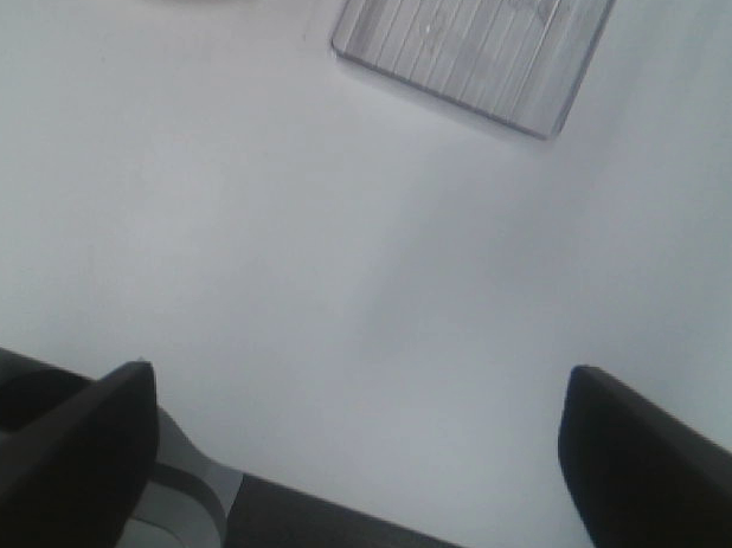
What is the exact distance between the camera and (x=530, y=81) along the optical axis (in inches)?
14.28

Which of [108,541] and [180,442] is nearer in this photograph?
[108,541]

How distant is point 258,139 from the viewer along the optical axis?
1.153 feet

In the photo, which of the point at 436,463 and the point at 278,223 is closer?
the point at 278,223

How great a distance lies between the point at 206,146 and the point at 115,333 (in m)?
0.124

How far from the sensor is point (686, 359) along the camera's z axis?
1.277 feet

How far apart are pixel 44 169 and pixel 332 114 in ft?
0.556

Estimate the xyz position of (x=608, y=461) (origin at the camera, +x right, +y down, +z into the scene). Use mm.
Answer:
(42, 32, 104)

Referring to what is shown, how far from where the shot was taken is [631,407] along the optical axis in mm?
103

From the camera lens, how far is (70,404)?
9.7 centimetres

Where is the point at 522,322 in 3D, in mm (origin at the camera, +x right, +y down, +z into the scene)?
(99, 31, 377)

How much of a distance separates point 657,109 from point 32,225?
1.260ft

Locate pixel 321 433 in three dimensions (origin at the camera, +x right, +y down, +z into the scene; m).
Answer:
(-0.028, 0.099, 0.372)

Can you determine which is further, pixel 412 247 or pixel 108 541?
pixel 412 247

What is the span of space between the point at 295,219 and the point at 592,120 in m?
0.195

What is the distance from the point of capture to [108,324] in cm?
35.4

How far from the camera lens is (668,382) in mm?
390

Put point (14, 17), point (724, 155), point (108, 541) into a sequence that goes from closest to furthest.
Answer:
1. point (108, 541)
2. point (14, 17)
3. point (724, 155)

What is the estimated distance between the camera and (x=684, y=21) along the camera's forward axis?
368 mm

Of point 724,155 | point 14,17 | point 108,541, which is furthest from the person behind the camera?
point 724,155

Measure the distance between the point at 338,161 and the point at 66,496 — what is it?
290 millimetres

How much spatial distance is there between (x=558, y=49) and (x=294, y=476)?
0.310 m

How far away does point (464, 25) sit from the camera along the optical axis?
0.357 metres
